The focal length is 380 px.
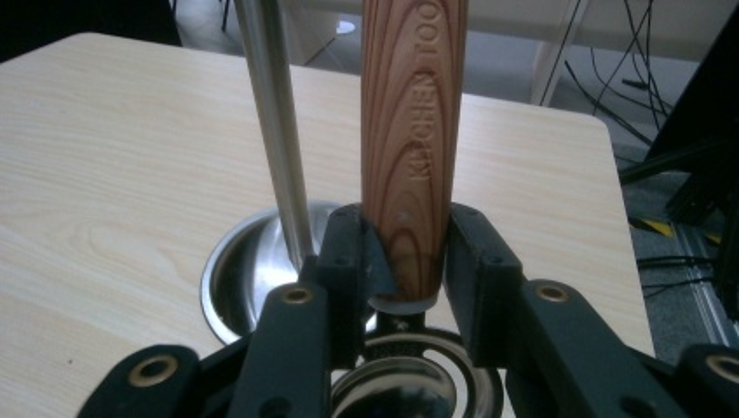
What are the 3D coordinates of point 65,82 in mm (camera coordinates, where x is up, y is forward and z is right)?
(163, 487, -393)

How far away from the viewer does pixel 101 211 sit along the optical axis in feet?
1.081

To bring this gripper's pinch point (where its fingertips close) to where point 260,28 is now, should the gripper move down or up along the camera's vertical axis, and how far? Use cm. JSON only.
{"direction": "up", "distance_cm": 8.9}

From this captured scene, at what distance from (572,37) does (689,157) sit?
59.8 cm

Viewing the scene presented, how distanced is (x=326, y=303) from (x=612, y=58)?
2.511 meters

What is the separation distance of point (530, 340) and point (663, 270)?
1.399m

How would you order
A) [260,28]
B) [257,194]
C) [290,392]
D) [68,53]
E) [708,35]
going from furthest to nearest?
1. [708,35]
2. [68,53]
3. [257,194]
4. [260,28]
5. [290,392]

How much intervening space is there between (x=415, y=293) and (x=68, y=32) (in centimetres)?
151.0

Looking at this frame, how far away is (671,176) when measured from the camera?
144.3 cm

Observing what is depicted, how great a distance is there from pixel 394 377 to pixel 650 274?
1363 millimetres

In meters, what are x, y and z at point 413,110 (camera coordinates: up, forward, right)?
(0.022, 0.087, 0.010)

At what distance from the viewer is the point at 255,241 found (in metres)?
0.307

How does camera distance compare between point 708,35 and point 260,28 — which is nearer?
point 260,28

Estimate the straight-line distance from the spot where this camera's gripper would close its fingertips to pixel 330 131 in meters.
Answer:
0.323

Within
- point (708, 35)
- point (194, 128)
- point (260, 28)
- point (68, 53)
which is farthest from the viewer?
point (708, 35)

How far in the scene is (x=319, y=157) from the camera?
386 millimetres

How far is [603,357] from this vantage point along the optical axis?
0.183ft

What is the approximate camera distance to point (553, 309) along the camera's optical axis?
0.221 ft

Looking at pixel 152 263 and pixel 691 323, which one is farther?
pixel 691 323

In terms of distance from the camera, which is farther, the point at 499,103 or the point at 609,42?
the point at 609,42

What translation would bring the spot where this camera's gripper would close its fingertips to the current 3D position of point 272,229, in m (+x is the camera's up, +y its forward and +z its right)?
(-0.011, 0.203, -0.089)

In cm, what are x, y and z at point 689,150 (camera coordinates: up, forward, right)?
(18.2, 117.9, 100.5)

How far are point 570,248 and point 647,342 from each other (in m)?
0.082

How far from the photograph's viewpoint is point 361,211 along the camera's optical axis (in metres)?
0.107

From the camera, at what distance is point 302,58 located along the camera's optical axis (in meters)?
1.864

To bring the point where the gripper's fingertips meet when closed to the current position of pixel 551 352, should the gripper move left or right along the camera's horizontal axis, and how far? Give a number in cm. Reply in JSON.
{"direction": "right", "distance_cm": 2.0}

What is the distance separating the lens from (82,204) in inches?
13.19
